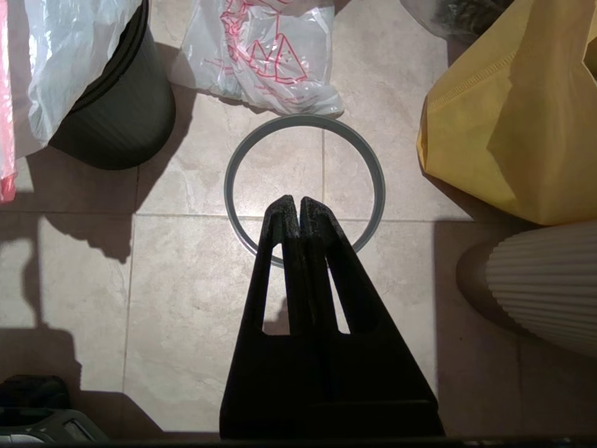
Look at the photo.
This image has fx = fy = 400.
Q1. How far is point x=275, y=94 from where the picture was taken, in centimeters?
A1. About 61.8 centimeters from the camera.

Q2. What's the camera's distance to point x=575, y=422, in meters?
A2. Approximately 0.642 meters.

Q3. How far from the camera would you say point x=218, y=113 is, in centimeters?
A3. Its depth is about 65.8 centimeters.

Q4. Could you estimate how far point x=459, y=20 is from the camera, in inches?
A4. Its depth is about 26.2 inches.

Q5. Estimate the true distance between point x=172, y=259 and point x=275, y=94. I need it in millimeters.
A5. Best guess: 306 millimeters.

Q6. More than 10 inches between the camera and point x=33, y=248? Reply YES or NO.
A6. YES

